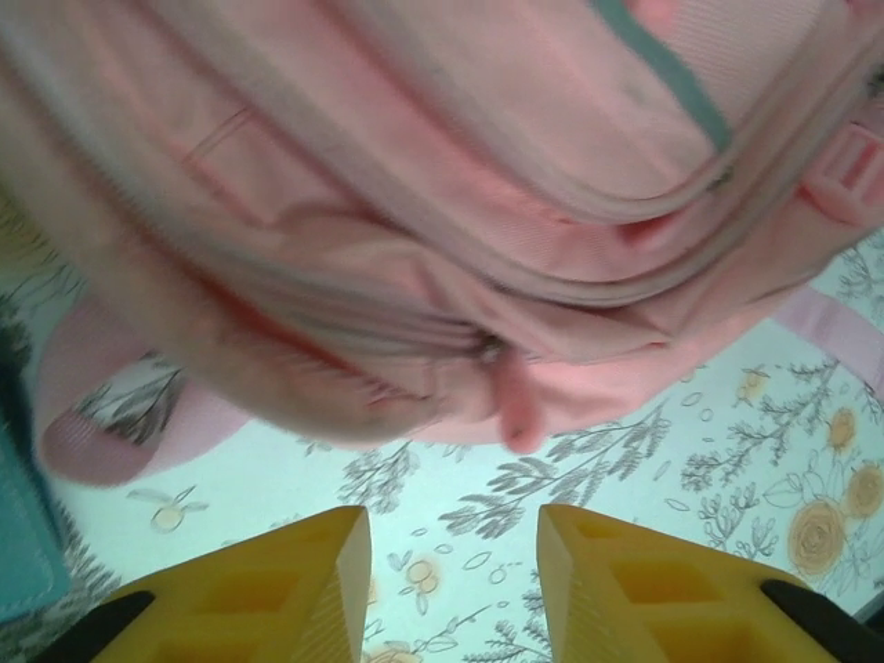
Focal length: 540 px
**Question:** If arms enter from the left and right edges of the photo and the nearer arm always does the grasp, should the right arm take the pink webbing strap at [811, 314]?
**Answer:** yes

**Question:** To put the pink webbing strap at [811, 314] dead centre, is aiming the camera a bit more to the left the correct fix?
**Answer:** no

